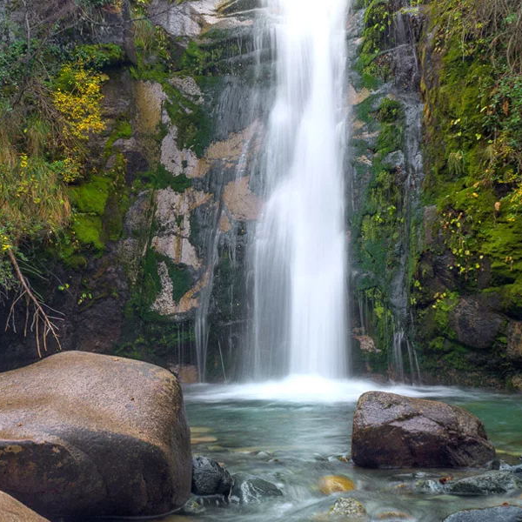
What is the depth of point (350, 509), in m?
4.02
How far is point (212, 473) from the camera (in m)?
4.34
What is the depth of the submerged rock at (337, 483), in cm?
453.1
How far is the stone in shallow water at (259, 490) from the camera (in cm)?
443.8
